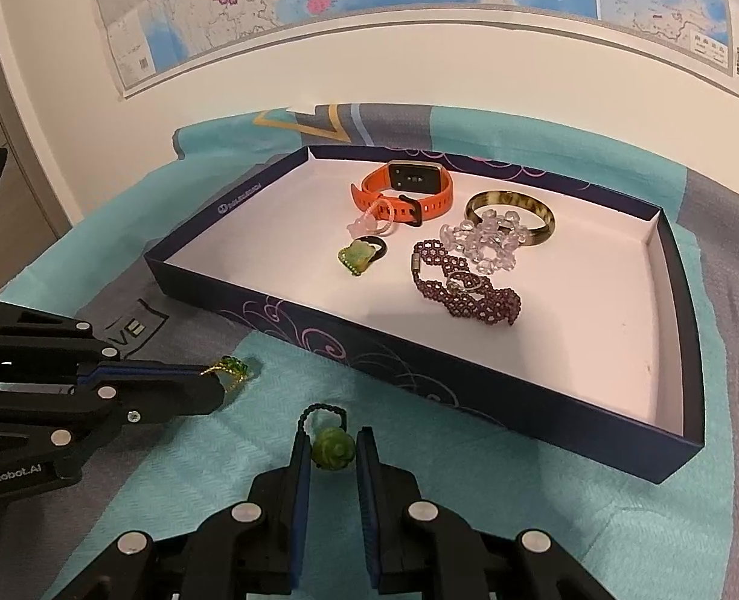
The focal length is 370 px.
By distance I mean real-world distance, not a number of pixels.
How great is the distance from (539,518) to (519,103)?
337 millimetres

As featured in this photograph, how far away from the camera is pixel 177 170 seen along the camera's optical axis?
17.77 inches

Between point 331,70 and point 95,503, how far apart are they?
17.51 inches

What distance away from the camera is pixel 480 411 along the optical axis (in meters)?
0.130

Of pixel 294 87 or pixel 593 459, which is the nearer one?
pixel 593 459

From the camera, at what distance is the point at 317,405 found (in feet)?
0.465

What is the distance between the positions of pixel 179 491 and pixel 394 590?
10.3 centimetres

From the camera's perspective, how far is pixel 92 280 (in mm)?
260

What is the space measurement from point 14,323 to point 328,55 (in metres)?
0.396

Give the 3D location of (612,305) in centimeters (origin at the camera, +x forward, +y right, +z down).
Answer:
(17.1, 13.3, -0.2)

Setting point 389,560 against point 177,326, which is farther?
point 177,326

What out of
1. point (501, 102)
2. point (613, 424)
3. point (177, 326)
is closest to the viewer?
point (613, 424)

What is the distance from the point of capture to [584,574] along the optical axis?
0.164ft

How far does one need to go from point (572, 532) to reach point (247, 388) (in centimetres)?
14.8

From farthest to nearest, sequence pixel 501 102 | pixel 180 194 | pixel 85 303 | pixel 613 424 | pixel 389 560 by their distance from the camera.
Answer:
pixel 180 194, pixel 501 102, pixel 85 303, pixel 613 424, pixel 389 560

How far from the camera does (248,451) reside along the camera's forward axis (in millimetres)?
134

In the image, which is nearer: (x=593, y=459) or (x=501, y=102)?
(x=593, y=459)

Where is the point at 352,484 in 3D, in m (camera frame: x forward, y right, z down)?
(0.120, -0.005, 0.065)

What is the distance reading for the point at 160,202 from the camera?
0.360 m

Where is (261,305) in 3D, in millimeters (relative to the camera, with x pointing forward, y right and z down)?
(162, -48, 2)

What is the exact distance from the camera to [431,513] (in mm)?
73

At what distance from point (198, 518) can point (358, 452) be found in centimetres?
7.2

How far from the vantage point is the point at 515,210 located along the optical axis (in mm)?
248
